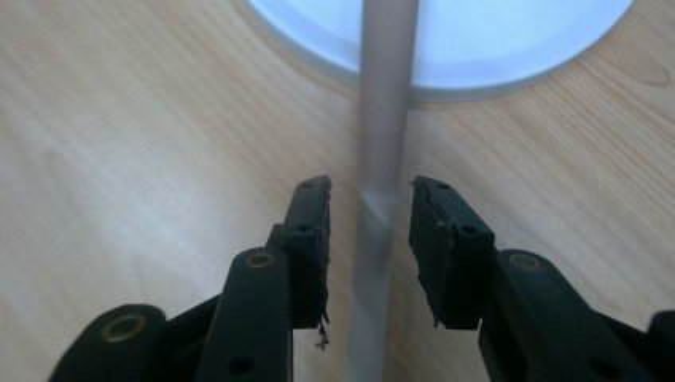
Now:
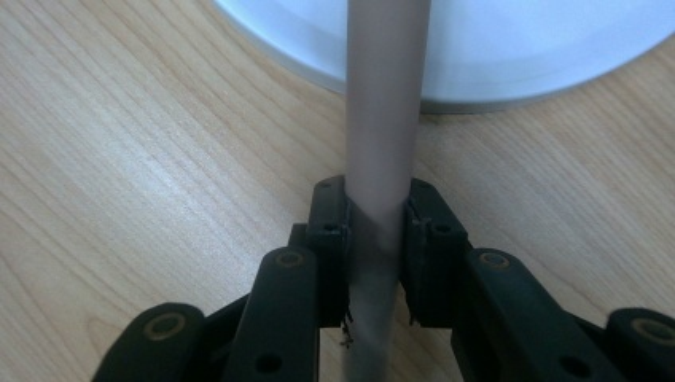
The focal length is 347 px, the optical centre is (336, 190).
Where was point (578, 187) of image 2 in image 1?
[535, 160]
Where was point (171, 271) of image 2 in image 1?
[208, 219]
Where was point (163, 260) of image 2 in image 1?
[202, 209]
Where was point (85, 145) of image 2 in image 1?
[147, 117]
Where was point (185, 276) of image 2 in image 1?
[220, 223]
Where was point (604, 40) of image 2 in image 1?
[543, 50]
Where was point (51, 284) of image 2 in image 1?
[107, 227]
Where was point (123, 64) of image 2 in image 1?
[184, 59]
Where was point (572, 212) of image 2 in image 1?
[532, 179]
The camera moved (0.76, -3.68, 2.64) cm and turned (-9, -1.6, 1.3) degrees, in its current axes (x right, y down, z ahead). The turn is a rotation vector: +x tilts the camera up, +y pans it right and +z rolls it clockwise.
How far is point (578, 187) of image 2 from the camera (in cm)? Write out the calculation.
Same point in image 1: (535, 160)
Lens distortion: small
With the camera's turn undone = (535, 160) rotated by (9, 1.6, -1.3) degrees = (553, 98)
Disparity in y = 98 - 187 = -89 px
Pixels from centre = 98 - 190 = -92 px
Depth = (focal length × move down - pixels from centre × move ahead) / disparity = (347 × (-3.68) - (-92) × 2.64) / (-89) = (-1276.96 - (-242.88)) / (-89) = -1034.08 / (-89) = 11.6 cm
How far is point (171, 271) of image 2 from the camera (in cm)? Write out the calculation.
Same point in image 1: (208, 219)
Lens distortion: small
With the camera's turn undone = (208, 219) rotated by (9, 1.6, -1.3) degrees = (219, 167)
Disparity in y = 167 - 271 = -104 px
Pixels from centre = 167 - 190 = -23 px
Depth = (focal length × move down - pixels from centre × move ahead) / disparity = (347 × (-3.68) - (-23) × 2.64) / (-104) = (-1276.96 - (-60.72)) / (-104) = -1216.24 / (-104) = 11.7 cm
